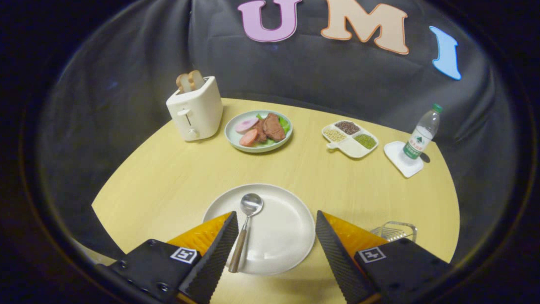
Quick check: how far is the surface at column 420, row 144 from the surface at column 313, row 121? Reply in plain English.

From the surface at column 420, row 144 to the surface at column 313, row 121 it is 368 mm.

From the camera, how far is the surface at column 248, row 197? Reply in plain English.

The surface at column 248, row 197 sits 310 mm from the camera.

What's nearer the camera in this picture, the surface at column 279, row 146 or the surface at column 349, row 237? Reply in plain English.

Weighing the surface at column 279, row 146 against the surface at column 349, row 237 for camera distance, the nearer is the surface at column 349, row 237.

I'm trying to figure out if the surface at column 420, row 144 or the surface at column 313, row 121 is closer to the camera. Which? Reply in plain English.

Of the surface at column 420, row 144 and the surface at column 313, row 121, the one in front from the camera's view is the surface at column 420, row 144.

Estimate the true distance between the surface at column 349, row 237 and the surface at column 319, row 243. Reply in plain English.

The 3D distance between the surface at column 349, row 237 and the surface at column 319, row 243 comes to 199 mm.

Assess if the surface at column 264, row 209 is at a larger distance from the camera than the surface at column 319, row 243. (yes/no)

Yes

Let me check the distance from the surface at column 264, row 209 to the surface at column 279, row 146. Reply in plain English.

A straight line from the surface at column 264, row 209 to the surface at column 279, row 146 would be 197 mm long.

